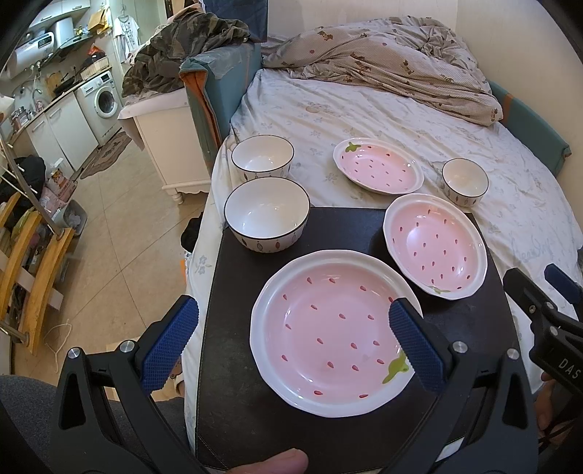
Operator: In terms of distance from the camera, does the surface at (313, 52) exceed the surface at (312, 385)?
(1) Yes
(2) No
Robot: (1) Yes
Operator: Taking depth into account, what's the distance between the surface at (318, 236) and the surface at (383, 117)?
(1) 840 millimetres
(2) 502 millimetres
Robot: (2) 502 millimetres
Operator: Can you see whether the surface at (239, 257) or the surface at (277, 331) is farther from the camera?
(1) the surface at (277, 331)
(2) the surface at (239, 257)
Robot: (2) the surface at (239, 257)
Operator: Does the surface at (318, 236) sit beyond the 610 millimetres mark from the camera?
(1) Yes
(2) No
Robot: (2) No
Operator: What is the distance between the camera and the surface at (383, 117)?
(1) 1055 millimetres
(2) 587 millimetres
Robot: (2) 587 millimetres
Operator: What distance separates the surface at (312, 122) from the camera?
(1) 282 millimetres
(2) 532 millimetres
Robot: (2) 532 millimetres
